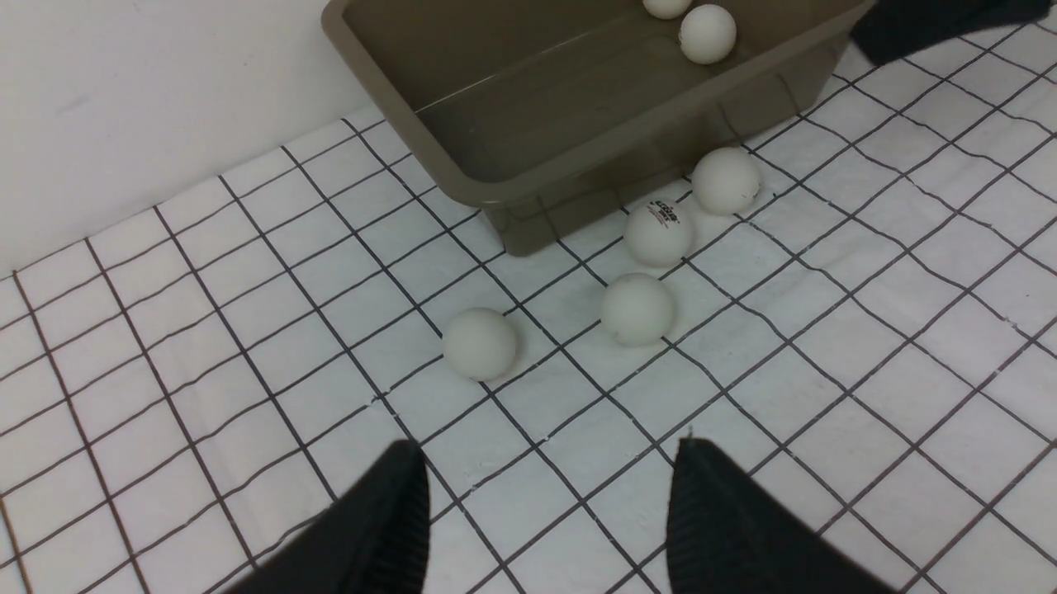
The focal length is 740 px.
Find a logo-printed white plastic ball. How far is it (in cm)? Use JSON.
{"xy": [658, 229], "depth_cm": 42.2}
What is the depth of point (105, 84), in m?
0.45
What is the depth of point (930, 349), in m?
0.40
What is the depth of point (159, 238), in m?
0.50
